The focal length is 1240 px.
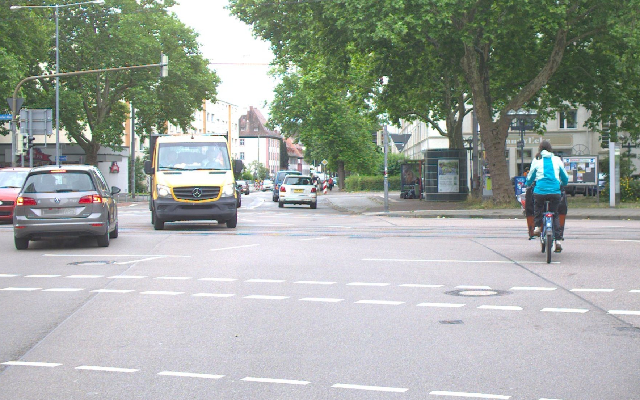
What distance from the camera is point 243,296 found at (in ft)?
47.8

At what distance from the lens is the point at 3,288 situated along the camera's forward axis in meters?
16.2

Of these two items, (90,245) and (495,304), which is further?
(90,245)

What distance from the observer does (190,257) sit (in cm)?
2059

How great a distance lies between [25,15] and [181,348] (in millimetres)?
61567

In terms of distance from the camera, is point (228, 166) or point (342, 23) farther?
point (342, 23)

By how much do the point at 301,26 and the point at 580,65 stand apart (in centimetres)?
1367

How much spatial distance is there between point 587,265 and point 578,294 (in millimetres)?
3587

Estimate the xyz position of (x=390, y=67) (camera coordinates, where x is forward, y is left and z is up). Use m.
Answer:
(64.96, -3.72, 6.89)

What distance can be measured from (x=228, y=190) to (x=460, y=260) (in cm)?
1072

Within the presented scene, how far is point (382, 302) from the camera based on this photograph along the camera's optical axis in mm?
13798

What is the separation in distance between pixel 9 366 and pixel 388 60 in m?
56.3

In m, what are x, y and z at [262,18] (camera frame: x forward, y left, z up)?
(48.13, 2.22, 7.01)

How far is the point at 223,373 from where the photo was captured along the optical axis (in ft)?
30.8

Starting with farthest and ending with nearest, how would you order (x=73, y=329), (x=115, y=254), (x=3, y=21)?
(x=3, y=21) → (x=115, y=254) → (x=73, y=329)

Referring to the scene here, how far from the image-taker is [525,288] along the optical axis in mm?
15154

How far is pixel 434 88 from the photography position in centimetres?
7517

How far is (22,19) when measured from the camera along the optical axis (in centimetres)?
6884

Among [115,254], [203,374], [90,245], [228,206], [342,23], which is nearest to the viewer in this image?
[203,374]

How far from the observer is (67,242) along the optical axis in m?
25.2

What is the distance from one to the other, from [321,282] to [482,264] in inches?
136

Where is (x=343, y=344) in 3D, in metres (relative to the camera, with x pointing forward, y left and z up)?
(10.81, -0.21, -1.25)

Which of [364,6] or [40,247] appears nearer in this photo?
[40,247]
